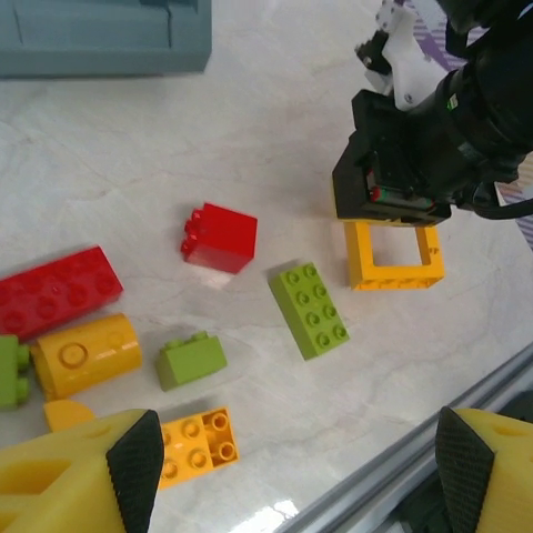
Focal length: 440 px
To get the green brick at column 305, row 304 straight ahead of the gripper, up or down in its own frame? Down
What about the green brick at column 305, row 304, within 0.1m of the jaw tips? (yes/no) No
